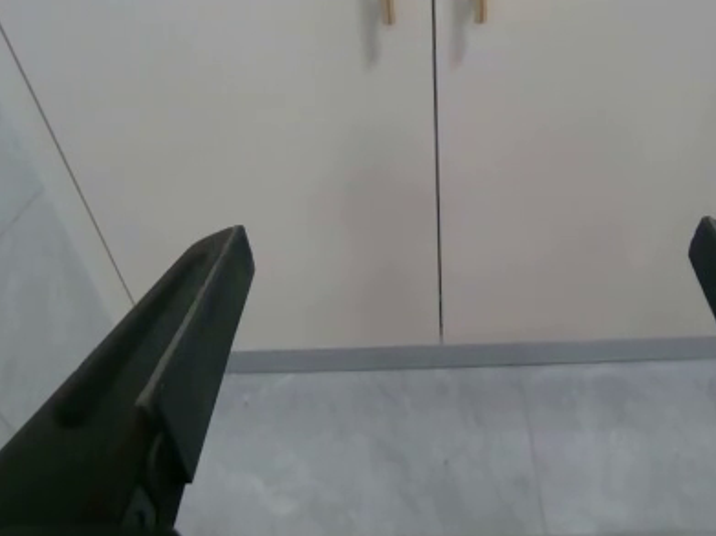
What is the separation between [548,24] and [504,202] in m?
0.204

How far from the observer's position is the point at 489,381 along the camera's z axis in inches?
35.90

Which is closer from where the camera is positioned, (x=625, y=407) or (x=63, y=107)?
(x=63, y=107)

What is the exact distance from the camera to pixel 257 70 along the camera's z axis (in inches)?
23.04

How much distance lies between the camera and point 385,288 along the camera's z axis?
0.775 m

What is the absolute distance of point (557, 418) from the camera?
0.852 meters

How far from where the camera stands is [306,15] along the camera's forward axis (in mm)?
547

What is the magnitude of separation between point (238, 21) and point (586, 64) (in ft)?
1.079

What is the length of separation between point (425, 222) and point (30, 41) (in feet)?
1.396

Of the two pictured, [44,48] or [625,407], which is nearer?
[44,48]

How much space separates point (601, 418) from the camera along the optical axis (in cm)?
84.2

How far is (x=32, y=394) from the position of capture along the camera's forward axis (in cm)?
66.9

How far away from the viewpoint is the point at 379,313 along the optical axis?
0.808m

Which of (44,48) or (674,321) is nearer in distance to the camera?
(44,48)

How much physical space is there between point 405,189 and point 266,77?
0.188m

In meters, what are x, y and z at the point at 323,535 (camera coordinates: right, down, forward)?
(-0.043, 0.348, 0.782)

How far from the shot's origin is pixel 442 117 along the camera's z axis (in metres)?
0.604

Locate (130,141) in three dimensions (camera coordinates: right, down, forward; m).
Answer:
(-0.233, -0.131, 0.648)

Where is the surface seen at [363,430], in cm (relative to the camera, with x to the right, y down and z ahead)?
(1.0, 24.0, 88.2)

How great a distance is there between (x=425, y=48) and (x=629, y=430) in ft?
2.014

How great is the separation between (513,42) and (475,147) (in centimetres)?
11.7
